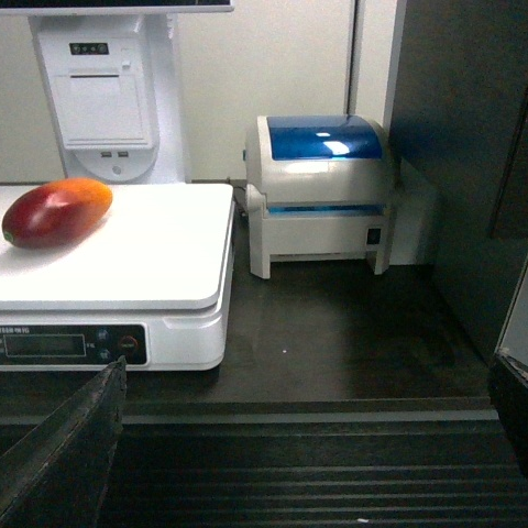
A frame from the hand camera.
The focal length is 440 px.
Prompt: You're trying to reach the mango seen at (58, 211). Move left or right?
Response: left

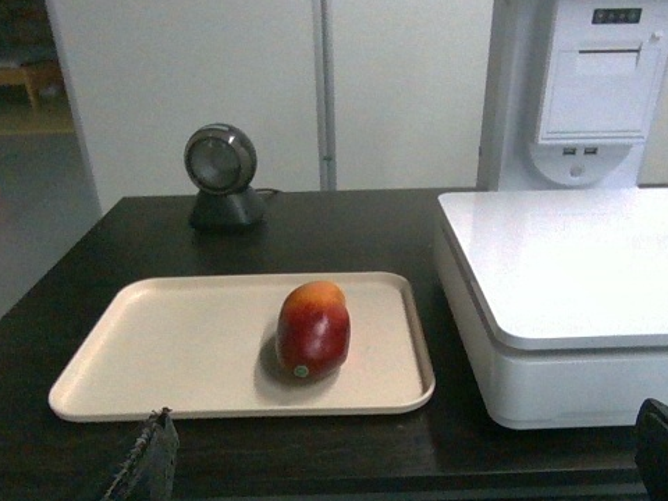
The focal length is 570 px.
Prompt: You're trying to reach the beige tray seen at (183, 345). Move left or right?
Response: left

